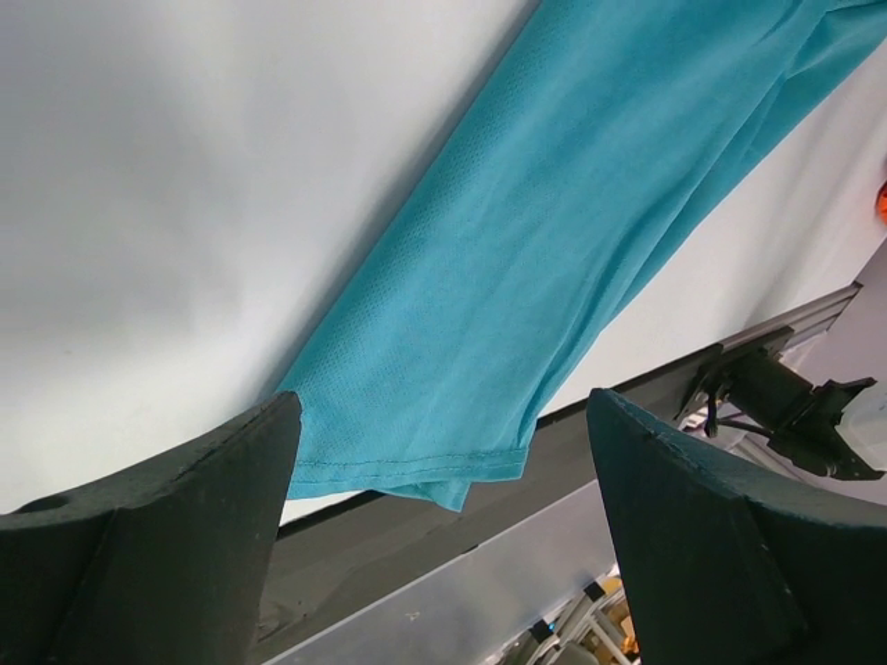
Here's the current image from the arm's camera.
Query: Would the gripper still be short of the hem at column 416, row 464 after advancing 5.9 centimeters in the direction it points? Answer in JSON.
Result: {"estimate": false}
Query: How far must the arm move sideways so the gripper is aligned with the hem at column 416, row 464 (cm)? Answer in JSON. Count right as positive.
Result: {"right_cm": -1.3}
